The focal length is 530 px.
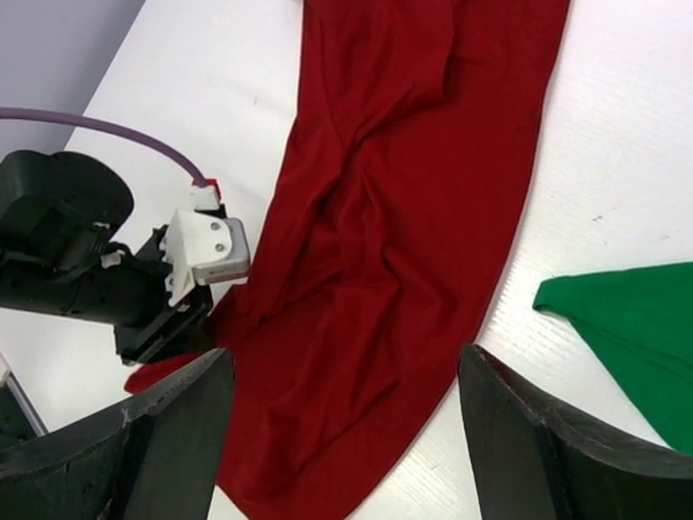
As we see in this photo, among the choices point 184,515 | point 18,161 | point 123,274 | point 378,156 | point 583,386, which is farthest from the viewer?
point 378,156

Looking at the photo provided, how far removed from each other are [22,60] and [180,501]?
0.763 metres

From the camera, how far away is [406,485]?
0.392 metres

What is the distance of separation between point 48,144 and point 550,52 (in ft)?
2.204

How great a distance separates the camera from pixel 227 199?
556 millimetres

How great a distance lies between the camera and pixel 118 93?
701mm

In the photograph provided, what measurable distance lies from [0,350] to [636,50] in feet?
2.599

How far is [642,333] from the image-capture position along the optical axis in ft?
1.086

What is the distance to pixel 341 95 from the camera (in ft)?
1.615

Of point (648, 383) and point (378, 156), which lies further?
point (378, 156)

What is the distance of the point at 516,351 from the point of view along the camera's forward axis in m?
0.375

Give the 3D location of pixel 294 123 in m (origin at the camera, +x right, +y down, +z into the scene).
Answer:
(-0.050, -0.130, 0.517)

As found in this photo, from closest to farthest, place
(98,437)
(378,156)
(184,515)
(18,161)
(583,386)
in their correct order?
(98,437) → (184,515) → (18,161) → (583,386) → (378,156)

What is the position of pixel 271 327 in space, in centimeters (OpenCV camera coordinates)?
(-6.7, 6.1, 47.5)

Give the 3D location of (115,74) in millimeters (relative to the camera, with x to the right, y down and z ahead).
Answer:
(-303, -243, 715)

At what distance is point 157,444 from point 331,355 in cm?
33.0

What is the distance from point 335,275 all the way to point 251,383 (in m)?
0.131

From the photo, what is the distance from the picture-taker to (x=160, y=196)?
0.610 m

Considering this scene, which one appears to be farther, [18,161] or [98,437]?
[18,161]

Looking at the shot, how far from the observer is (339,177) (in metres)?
0.475

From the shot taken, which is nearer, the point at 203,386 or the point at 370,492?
the point at 203,386

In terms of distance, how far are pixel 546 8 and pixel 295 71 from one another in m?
0.245

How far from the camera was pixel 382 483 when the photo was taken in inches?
15.84
